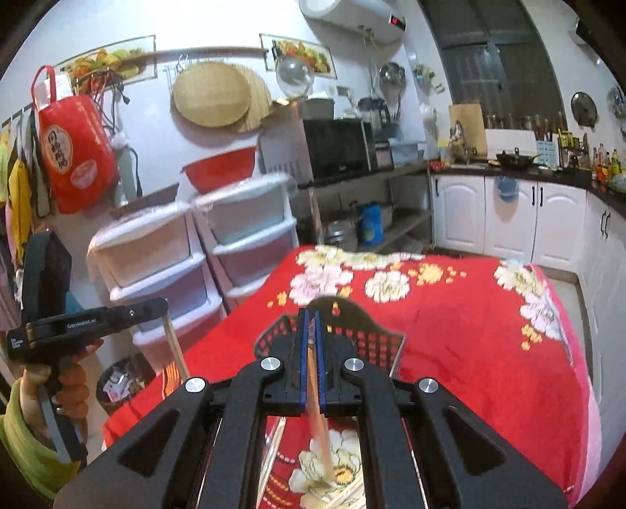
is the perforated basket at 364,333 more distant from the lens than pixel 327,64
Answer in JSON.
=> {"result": false}
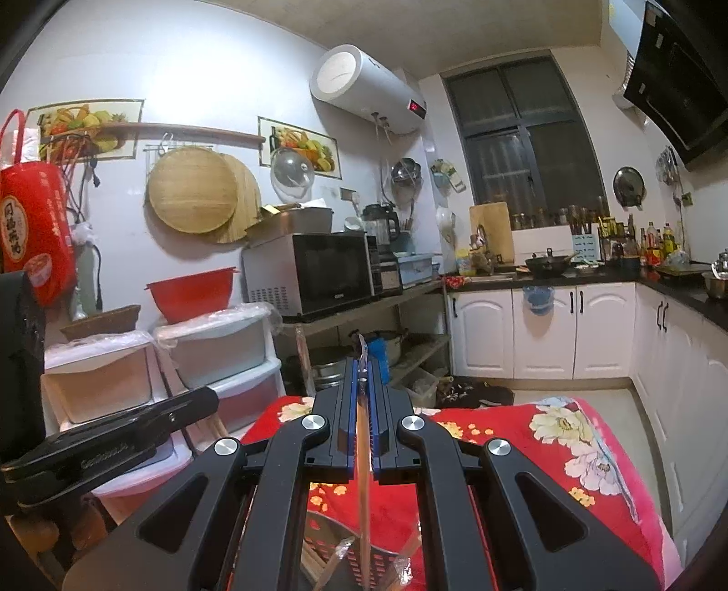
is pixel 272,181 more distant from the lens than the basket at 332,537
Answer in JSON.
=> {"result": true}
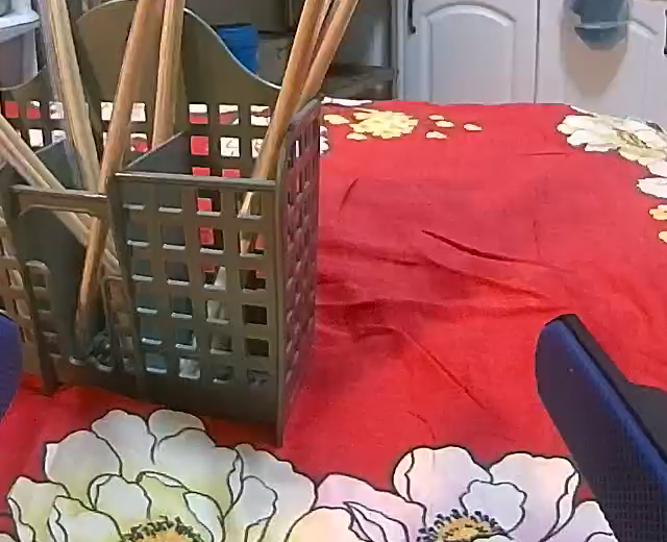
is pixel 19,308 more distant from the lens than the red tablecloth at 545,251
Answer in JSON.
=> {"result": false}
